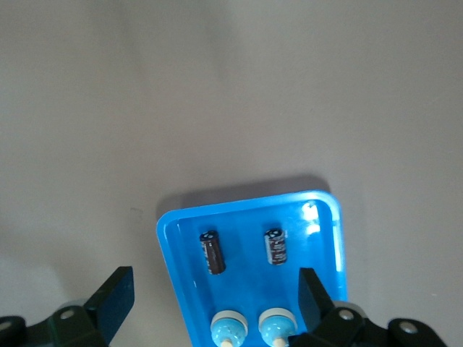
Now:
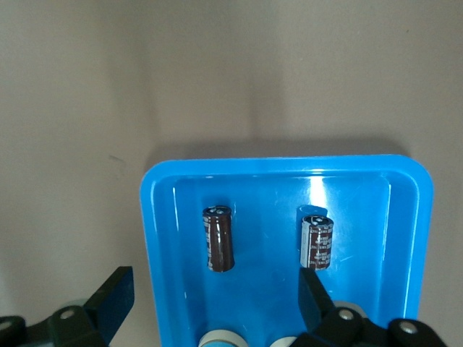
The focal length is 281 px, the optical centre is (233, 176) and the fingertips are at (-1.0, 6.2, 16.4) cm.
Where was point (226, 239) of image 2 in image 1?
[218, 253]
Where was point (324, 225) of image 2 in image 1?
[278, 236]
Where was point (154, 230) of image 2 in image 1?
[170, 255]
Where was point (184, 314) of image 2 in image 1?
[199, 304]
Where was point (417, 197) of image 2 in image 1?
[331, 214]
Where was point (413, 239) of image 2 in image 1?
[334, 239]
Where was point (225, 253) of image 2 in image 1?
[218, 262]
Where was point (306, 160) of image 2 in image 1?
[260, 200]
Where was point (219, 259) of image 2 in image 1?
[215, 267]
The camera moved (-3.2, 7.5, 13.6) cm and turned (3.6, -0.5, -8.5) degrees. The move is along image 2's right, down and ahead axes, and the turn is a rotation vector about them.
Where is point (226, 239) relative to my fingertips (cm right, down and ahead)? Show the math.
Same point in image 1: (218, 253)
Lens distortion: small
With the camera's turn undone = (218, 253) rotated by (-3.6, 0.5, 8.5) degrees = (207, 269)
Parallax in y = 269 - 239 = 30 px
Pixels from centre = 269 - 176 = 93 px
Depth = (focal length * move down - pixels from centre * move ahead) / parallax = (281 * 7.5 - 93 * 13.6) / 30 = (2107.5 - 1264.8) / 30 = 842.7 / 30 = 28.1 cm
Right of the camera = (x - centre x) * depth / focal length = (226 - 233) * 28.1 / 281 = -0.7 cm
Down from the camera = (y - centre y) * depth / focal length = (239 - 176) * 28.1 / 281 = 6.3 cm
Offset = (right, down, depth) - fingertips = (-0.7, 6.3, 28.1) - (-1.0, 6.2, 16.4) = (0.3, 0.1, 11.7) cm
Is that point where the fingertips would close? no
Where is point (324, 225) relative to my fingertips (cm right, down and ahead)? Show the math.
Same point in image 1: (278, 236)
Lens distortion: small
With the camera's turn undone = (278, 236) rotated by (-3.6, 0.5, 8.5) degrees = (270, 261)
Parallax in x = 270 - 324 = -54 px
Pixels from centre = 270 - 233 = 37 px
Depth = (focal length * move right - pixels from centre * move ahead) / parallax = (281 * (-3.2) - 37 * 13.6) / (-54) = (-899.2 - 503.2) / (-54) = -1402.4 / (-54) = 26.0 cm
Right of the camera = (x - centre x) * depth / focal length = (324 - 233) * 26.0 / 281 = 8.4 cm
Down from the camera = (y - centre y) * depth / focal length = (225 - 176) * 26.0 / 281 = 4.5 cm
Offset = (right, down, depth) - fingertips = (8.4, 4.5, 26.0) - (-1.0, 6.2, 16.4) = (9.4, -1.7, 9.6) cm
Is that point where the fingertips would close? no
